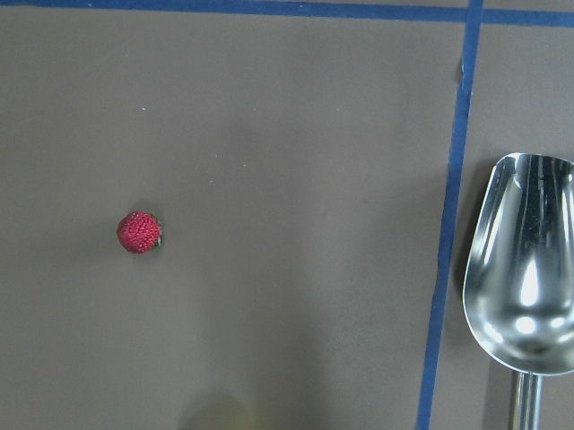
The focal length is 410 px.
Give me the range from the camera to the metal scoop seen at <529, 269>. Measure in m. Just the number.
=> 0.288
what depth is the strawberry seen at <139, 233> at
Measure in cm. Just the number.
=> 31.2
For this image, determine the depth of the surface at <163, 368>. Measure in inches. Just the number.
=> 13.6
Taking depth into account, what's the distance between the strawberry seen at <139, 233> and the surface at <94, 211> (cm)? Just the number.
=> 5.4
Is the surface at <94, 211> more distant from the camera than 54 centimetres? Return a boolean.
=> false
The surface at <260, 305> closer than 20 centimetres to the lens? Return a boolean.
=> false
